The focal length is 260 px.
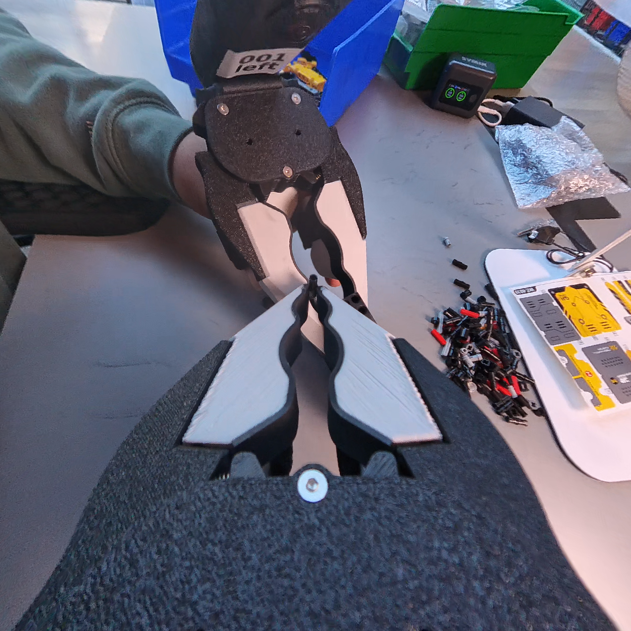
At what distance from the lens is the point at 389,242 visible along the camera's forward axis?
0.291 meters

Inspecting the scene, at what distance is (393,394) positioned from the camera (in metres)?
0.076

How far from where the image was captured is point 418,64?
1.365 feet

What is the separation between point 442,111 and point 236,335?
534 mm

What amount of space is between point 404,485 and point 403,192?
1.145 ft

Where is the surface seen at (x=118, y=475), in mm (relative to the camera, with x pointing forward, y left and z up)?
(57, 42, -34)

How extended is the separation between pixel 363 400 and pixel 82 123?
0.292 m

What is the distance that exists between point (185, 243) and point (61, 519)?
218mm

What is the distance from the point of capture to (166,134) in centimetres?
19.4

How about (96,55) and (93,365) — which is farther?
(96,55)

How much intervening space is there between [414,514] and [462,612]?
12 millimetres

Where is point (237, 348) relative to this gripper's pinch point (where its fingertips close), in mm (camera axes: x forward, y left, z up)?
(-61, 27, -26)

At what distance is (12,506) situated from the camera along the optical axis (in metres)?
0.157

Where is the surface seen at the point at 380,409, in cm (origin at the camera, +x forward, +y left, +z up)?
(7.1, -1.8, -2.5)

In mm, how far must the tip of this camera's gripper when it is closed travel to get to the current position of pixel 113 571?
128

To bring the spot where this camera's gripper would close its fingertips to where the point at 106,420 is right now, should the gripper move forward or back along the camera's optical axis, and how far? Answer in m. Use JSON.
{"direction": "forward", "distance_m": 0.031}

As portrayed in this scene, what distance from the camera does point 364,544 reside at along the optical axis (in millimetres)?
44

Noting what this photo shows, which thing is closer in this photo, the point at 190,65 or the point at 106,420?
the point at 106,420

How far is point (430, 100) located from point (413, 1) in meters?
0.134

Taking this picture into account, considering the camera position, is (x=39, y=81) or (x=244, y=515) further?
(x=39, y=81)

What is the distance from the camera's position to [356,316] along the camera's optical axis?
0.109 m

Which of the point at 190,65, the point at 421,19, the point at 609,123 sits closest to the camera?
the point at 190,65

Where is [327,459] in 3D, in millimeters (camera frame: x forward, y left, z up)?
(190, -9, -103)

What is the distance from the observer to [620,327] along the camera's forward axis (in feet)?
0.852

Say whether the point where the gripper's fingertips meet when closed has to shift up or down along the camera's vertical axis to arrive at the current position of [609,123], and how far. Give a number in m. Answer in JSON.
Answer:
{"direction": "up", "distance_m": 1.506}

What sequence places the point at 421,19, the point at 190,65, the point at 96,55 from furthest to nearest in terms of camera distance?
1. the point at 421,19
2. the point at 96,55
3. the point at 190,65

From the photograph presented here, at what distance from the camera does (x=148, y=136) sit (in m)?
0.197
